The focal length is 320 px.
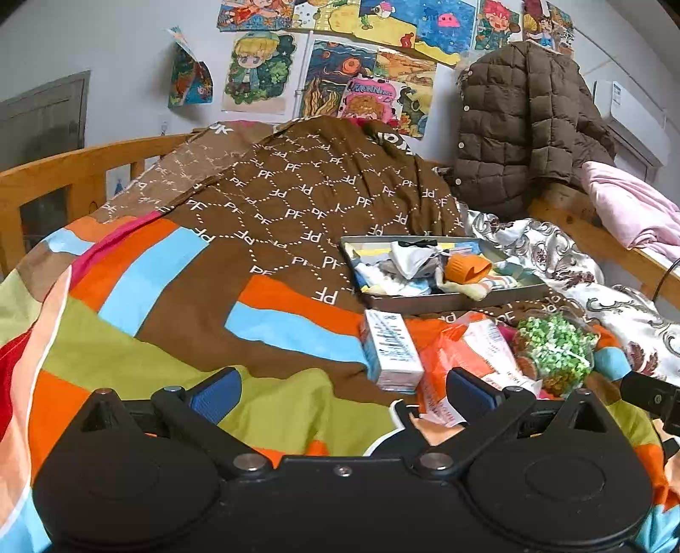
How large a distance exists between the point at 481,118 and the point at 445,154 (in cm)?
39.4

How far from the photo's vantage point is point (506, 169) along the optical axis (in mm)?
859

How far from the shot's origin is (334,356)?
34.1 cm

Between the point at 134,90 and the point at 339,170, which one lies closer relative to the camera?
the point at 339,170

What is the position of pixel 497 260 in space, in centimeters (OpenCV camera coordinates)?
(35.3, -7.3, 66.9)

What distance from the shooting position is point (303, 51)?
999 millimetres

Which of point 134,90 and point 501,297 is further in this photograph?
point 134,90

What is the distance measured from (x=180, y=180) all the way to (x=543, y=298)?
79.8 centimetres

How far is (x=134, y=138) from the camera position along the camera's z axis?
3.507ft

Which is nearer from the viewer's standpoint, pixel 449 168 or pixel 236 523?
pixel 236 523

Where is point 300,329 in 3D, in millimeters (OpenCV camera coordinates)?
(-50, 42, 359)

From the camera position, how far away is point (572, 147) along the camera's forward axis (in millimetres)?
651

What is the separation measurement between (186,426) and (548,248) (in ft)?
2.75

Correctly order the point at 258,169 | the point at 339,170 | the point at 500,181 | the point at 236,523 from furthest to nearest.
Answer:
the point at 500,181
the point at 339,170
the point at 258,169
the point at 236,523

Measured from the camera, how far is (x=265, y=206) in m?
0.60

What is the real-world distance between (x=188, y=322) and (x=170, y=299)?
0.03 m

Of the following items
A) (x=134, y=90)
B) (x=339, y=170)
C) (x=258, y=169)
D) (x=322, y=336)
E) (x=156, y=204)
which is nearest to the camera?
(x=322, y=336)

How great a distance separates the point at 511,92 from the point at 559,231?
48.8 centimetres

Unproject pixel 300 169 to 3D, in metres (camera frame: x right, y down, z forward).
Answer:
(-0.103, -0.293, 0.716)

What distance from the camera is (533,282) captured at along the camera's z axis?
53.9 centimetres

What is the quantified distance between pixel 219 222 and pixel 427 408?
0.38 m

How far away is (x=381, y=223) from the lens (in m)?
0.73

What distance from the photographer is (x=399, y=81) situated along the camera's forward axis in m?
1.09
